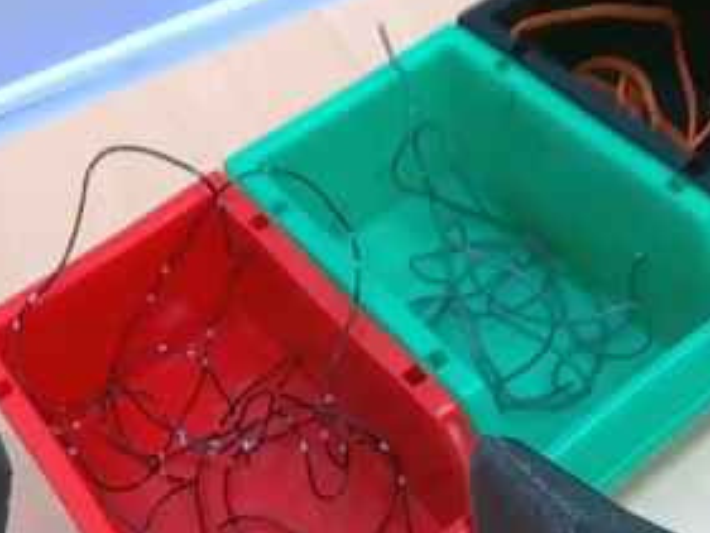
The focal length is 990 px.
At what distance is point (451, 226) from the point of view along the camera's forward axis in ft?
1.485

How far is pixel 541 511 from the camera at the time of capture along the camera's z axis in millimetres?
114

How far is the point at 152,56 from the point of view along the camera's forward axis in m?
0.557

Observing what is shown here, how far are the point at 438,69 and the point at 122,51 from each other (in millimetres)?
217

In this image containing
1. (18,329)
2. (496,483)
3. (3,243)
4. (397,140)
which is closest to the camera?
(496,483)

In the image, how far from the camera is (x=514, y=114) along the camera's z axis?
41.4cm

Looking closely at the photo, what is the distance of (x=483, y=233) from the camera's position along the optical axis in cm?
44.9

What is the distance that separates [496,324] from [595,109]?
94mm

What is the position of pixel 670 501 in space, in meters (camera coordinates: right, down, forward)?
(0.117, 0.087, 0.370)

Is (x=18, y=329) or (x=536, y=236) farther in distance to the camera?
(x=536, y=236)

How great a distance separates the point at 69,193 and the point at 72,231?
1.00 inches

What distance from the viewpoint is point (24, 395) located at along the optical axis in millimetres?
338

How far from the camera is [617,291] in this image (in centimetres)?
41.7

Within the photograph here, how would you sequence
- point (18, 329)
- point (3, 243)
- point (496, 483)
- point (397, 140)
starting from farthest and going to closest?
point (3, 243) → point (397, 140) → point (18, 329) → point (496, 483)

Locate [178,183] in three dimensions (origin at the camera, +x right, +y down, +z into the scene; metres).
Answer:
(-0.088, -0.041, 0.490)

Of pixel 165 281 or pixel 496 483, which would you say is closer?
pixel 496 483

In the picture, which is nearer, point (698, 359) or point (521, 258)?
point (698, 359)

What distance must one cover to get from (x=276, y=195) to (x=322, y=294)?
0.049 meters

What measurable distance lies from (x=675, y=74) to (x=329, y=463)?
242 mm

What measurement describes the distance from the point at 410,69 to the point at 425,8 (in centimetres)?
15.0

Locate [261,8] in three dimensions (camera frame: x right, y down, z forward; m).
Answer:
(-0.054, -0.146, 0.573)

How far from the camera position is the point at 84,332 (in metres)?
0.372

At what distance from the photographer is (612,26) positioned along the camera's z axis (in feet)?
1.530
